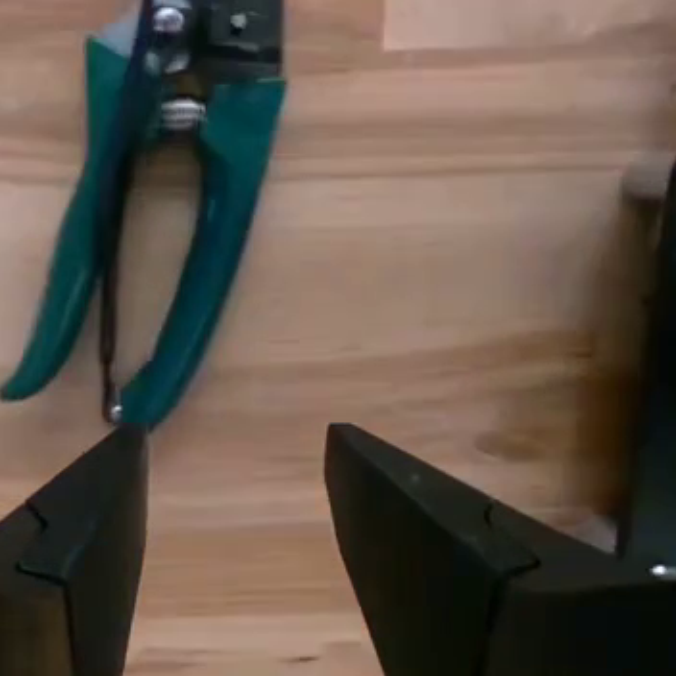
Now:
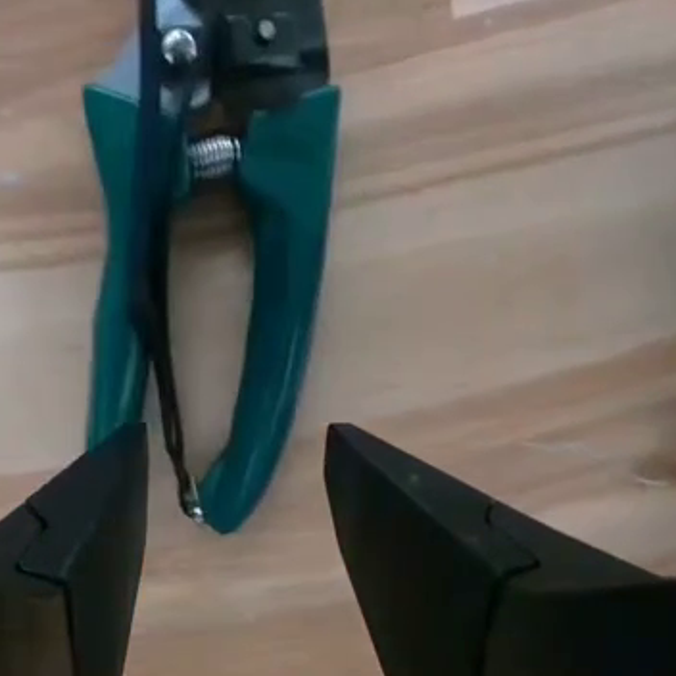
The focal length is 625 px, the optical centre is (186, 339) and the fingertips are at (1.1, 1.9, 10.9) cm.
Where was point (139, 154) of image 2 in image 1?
[121, 101]
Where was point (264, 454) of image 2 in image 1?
[176, 378]
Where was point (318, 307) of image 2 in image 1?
[241, 263]
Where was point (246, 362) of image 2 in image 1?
[176, 298]
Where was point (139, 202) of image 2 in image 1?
[113, 143]
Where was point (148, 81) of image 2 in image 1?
[140, 43]
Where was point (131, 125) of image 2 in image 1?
[120, 76]
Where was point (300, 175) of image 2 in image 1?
[246, 146]
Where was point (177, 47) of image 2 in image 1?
[168, 21]
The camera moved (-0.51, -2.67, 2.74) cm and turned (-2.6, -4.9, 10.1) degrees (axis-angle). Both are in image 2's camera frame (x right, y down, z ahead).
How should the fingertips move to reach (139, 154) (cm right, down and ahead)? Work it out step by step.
Match in image 1: (121, 101)
Lens distortion: small
Corrected for the turn = (121, 101) rotated by (2.6, 4.9, -10.1) degrees = (130, 81)
Parallax in y = 81 - 154 = -73 px
Pixels from centre = 81 - 339 = -258 px
Depth = (focal length * move down - pixels from centre * move ahead) / parallax = (625 * (-2.67) - (-258) * 2.74) / (-73) = (-1668.75 - (-706.92)) / (-73) = -961.83 / (-73) = 13.2 cm
Right of the camera = (x - centre x) * depth / focal length = (139 - 186) * 13.2 / 625 = -1.0 cm
Down from the camera = (y - centre y) * depth / focal length = (154 - 339) * 13.2 / 625 = -3.9 cm
From the fingertips = (right, down, depth) - fingertips = (-1.0, -3.9, 13.2) - (1.1, 1.9, 10.9) = (-2.1, -5.8, 2.3) cm
Is that point where the fingertips would close? no
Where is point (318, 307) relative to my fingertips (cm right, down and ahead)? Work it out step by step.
Match in image 1: (241, 263)
Lens distortion: small
Corrected for the turn = (241, 263) rotated by (2.6, 4.9, -10.1) degrees = (279, 220)
Parallax in y = 220 - 307 = -87 px
Pixels from centre = 220 - 339 = -119 px
Depth = (focal length * move down - pixels from centre * move ahead) / parallax = (625 * (-2.67) - (-119) * 2.74) / (-87) = (-1668.75 - (-326.06)) / (-87) = -1342.69 / (-87) = 15.4 cm
Right of the camera = (x - centre x) * depth / focal length = (318 - 186) * 15.4 / 625 = 3.3 cm
Down from the camera = (y - centre y) * depth / focal length = (307 - 339) * 15.4 / 625 = -0.8 cm
From the fingertips = (right, down, depth) - fingertips = (3.3, -0.8, 15.4) - (1.1, 1.9, 10.9) = (2.2, -2.7, 4.5) cm
Is that point where the fingertips would close? no
